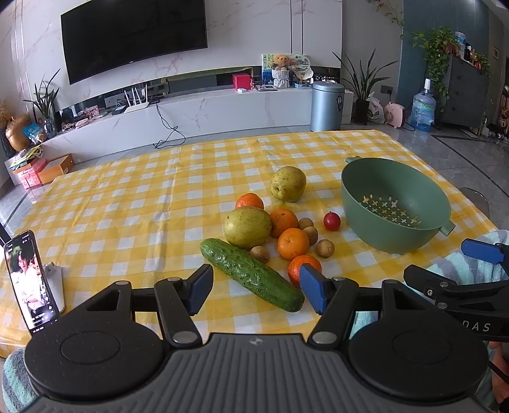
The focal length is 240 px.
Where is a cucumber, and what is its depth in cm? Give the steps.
Position in the image: (237, 264)
Endpoints: (243, 286), (259, 262)
Apparent span = √((259 - 243)² + (286 - 262)²) = 29 px
Actual span ≈ 3.6 cm
Distance from the camera = focal length × actual span / apparent span = 240 × 3.6 / 29 = 29.8 cm
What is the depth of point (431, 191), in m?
0.337
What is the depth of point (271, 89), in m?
1.676
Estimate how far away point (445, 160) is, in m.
1.444
